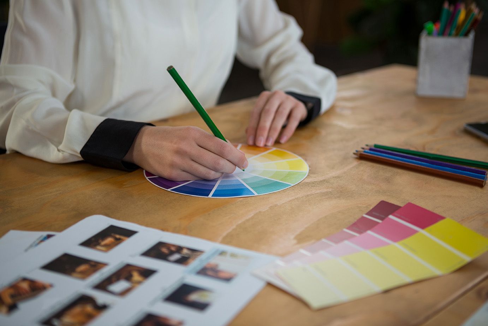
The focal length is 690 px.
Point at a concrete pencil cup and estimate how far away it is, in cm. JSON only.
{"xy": [444, 65], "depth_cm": 112.9}
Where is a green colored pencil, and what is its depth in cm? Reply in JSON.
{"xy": [195, 103], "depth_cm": 80.8}
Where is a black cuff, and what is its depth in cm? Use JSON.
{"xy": [112, 144], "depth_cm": 83.7}
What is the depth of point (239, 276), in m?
0.631
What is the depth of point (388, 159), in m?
0.845
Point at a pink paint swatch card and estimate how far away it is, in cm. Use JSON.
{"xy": [379, 233], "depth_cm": 68.5}
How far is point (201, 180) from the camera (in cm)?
80.9
